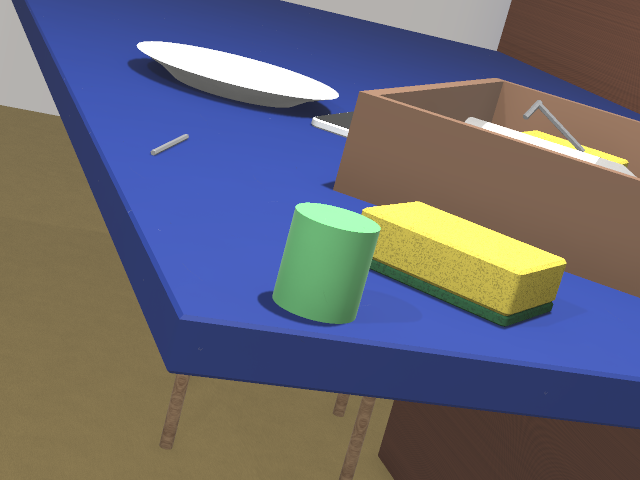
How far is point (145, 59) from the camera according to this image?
1267 mm

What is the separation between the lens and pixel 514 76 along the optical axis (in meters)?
2.115

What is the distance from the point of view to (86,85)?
1052 millimetres

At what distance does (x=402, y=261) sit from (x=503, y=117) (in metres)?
0.544

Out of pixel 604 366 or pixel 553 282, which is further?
pixel 553 282

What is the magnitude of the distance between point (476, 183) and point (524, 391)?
0.252 meters

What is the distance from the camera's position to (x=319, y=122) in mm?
1137

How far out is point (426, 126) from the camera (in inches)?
34.40

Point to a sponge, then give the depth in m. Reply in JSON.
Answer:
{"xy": [464, 263], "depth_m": 0.696}

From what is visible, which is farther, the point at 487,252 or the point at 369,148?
the point at 369,148

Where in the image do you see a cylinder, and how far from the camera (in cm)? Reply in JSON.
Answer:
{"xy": [325, 263], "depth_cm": 60.8}

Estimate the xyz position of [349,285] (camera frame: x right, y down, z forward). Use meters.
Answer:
(0.015, 0.023, 0.615)

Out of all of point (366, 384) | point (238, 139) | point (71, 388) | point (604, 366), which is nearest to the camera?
point (366, 384)

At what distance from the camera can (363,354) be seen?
60.9cm

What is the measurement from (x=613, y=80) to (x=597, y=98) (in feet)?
0.158

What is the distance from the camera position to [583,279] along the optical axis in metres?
0.843

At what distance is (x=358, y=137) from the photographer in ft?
2.936

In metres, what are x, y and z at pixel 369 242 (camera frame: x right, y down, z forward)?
(0.024, 0.001, 0.613)

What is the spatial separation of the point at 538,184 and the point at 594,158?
0.137 metres
